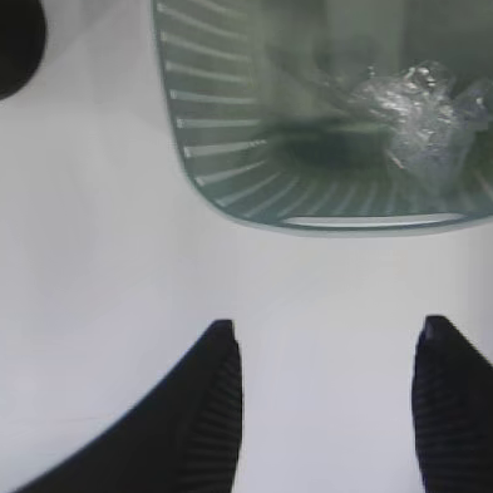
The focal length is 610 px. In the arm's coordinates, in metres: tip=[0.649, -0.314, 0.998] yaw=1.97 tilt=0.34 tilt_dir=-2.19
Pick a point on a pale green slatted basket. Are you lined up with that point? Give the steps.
Pale green slatted basket: pixel (182, 117)
Where the gripper would land: (371, 233)
Offset right in the picture: about -0.076 m
Offset up in the picture: about 0.043 m
Picture right, in the arm's axes = (cos(yaw), sin(yaw)) = (cos(1.97), sin(1.97)) = (-0.389, 0.921)
Picture up, in the arm's axes = (-sin(yaw), cos(yaw)) = (-0.921, -0.389)
Move = offset right * picture right + offset up * picture up = -0.076 * (-0.389, 0.921) + 0.043 * (-0.921, -0.389) = (-0.010, -0.087) m
Goal = tip + move = (0.649, -0.314) + (-0.010, -0.087) = (0.639, -0.401) m
Length of the move = sqrt((-0.010)^2 + (-0.087)^2) = 0.088 m
Lined up (within 0.02 m)? 0.088 >= 0.02, so no
